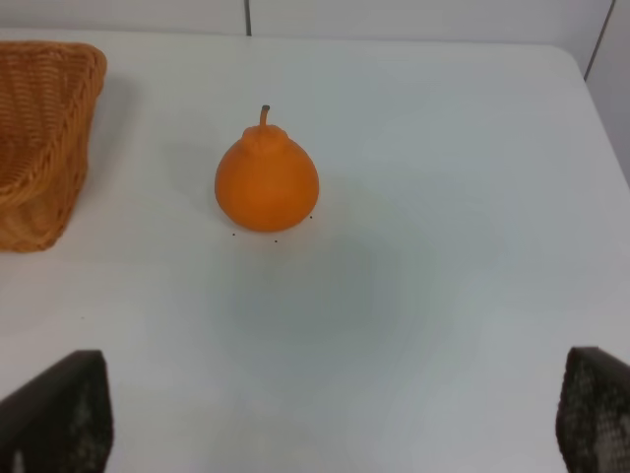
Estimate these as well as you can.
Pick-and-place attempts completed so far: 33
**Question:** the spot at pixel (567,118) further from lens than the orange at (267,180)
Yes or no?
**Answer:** yes

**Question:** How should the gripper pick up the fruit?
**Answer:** Gently, around its wide middle

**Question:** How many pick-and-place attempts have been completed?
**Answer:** 33 attempts

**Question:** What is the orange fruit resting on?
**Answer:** The orange fruit is resting on a white surface.

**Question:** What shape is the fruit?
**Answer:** Round, with a tapered top

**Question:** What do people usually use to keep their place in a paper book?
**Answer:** A bookmark

